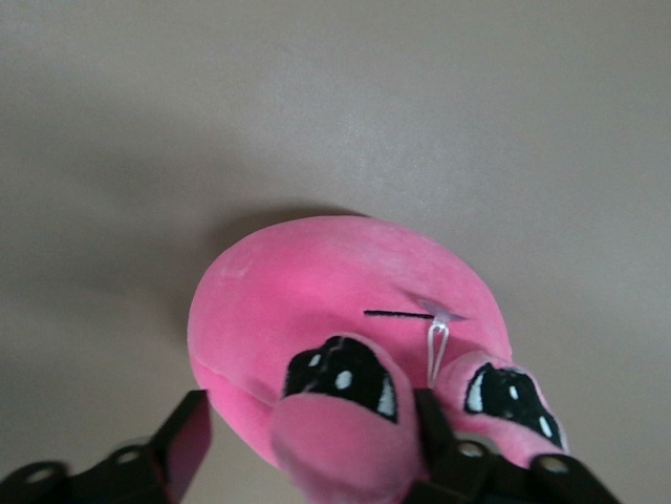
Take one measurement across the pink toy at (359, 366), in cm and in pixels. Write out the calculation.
Physical size ≈ 14.0 cm
Edge pixels: (236, 431), (492, 298)
Apparent size = √((492 - 236)² + (431 - 298)²) = 288 px
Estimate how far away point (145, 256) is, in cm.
26.7
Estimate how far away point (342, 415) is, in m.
0.118
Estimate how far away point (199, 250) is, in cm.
27.1
